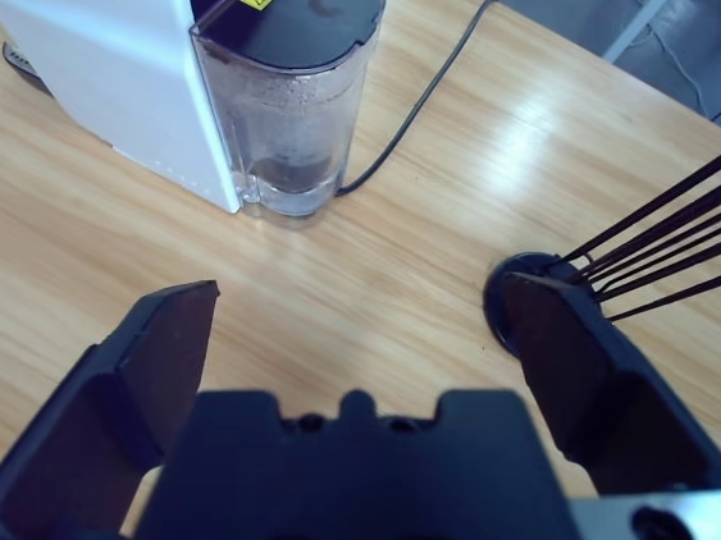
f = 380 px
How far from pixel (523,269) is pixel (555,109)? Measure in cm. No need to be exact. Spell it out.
twenty-two centimetres
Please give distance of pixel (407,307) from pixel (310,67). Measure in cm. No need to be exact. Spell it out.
twenty centimetres
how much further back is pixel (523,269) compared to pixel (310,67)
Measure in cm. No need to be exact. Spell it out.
sixteen centimetres
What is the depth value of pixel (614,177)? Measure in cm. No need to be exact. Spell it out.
forty-two centimetres
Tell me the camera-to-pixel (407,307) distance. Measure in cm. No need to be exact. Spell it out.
thirty-three centimetres
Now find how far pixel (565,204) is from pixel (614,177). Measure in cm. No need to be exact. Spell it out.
eight centimetres
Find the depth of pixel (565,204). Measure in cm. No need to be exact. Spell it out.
forty centimetres
